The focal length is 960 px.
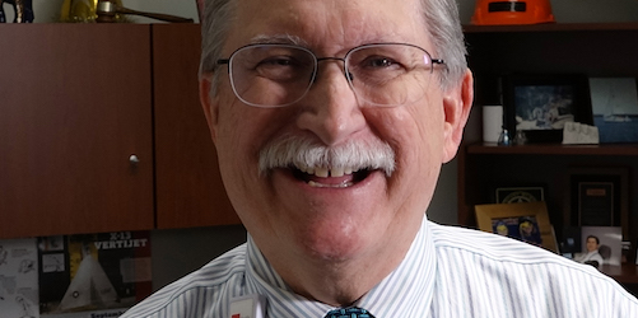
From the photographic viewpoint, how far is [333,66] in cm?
92

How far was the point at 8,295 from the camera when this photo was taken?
2631 millimetres

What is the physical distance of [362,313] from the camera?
0.98m

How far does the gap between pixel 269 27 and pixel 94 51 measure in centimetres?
144

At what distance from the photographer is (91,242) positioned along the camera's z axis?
2.67m

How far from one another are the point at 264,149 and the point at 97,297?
6.15ft

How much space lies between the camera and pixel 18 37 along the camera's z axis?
224 cm

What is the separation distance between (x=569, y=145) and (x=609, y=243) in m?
0.34

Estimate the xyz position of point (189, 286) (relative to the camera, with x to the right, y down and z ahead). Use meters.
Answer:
(-0.15, 0.15, 1.11)

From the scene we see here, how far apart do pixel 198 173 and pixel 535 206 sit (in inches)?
38.4

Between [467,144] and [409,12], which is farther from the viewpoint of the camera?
[467,144]

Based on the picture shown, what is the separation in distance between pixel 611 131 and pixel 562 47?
30 cm

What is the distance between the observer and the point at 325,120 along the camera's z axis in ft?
2.99

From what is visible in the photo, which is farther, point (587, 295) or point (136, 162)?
point (136, 162)

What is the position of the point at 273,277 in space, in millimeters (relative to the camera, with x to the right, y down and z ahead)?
(-48, 126, 1016)

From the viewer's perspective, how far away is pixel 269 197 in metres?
0.94

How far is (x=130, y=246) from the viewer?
8.86 ft

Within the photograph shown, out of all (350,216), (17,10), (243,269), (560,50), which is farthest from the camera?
(560,50)

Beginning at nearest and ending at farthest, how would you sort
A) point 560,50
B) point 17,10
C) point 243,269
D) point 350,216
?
1. point 350,216
2. point 243,269
3. point 17,10
4. point 560,50

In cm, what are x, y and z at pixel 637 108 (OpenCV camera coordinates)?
(90, -14, 267)

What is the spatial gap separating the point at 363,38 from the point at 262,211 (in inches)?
7.8

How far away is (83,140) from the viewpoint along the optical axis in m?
2.29

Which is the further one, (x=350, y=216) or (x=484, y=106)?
(x=484, y=106)
